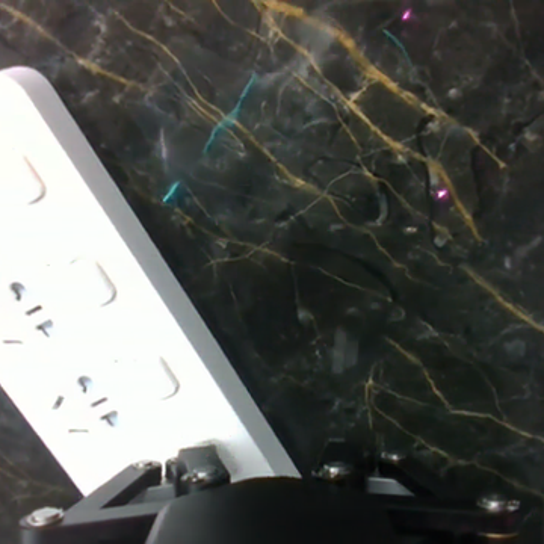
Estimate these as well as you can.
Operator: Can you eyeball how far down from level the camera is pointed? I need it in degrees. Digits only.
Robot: 69
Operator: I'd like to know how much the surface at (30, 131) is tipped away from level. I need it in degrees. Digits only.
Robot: 2
